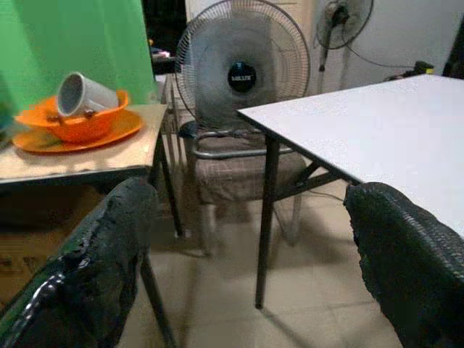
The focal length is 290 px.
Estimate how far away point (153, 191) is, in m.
0.10
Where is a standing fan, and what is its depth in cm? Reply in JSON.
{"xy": [243, 69], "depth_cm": 91.2}
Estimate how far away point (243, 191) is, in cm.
94.5
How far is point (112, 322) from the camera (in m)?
0.07
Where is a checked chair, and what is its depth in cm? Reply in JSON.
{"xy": [246, 170], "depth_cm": 92.5}
